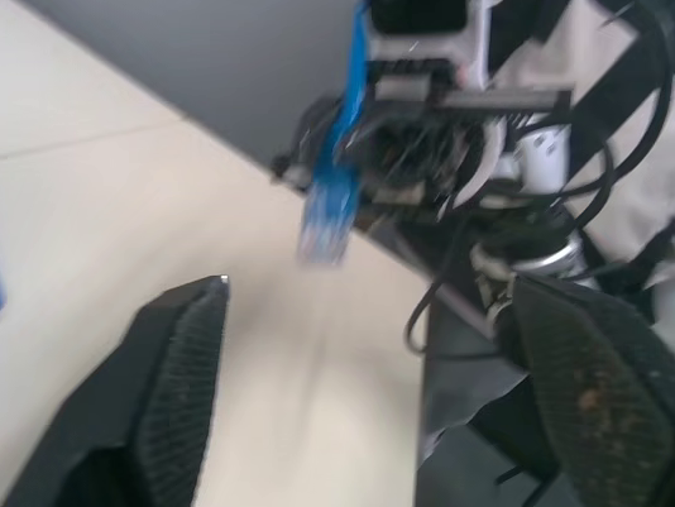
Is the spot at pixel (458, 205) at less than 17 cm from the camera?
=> nope
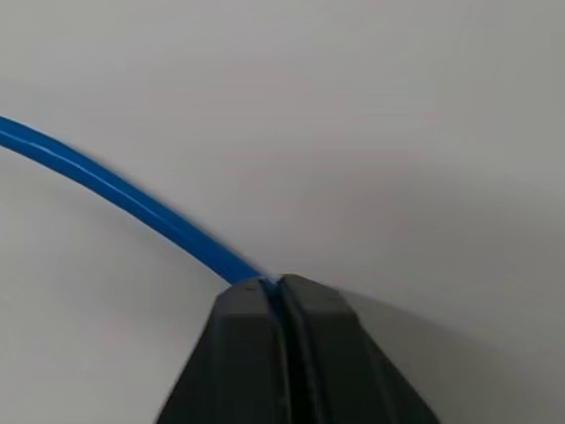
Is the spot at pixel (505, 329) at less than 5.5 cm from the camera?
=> nope
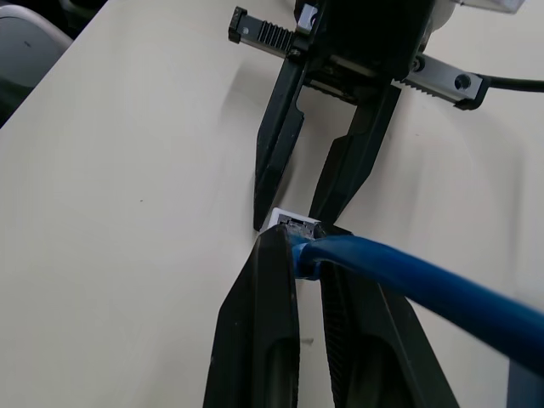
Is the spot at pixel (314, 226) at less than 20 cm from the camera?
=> yep
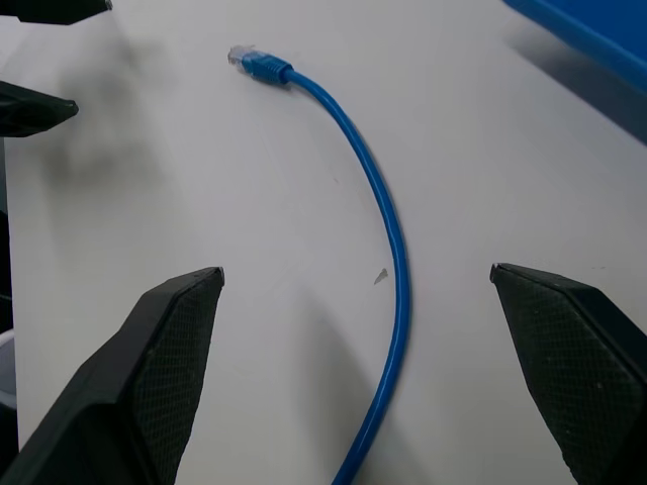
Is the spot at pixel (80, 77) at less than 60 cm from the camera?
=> yep
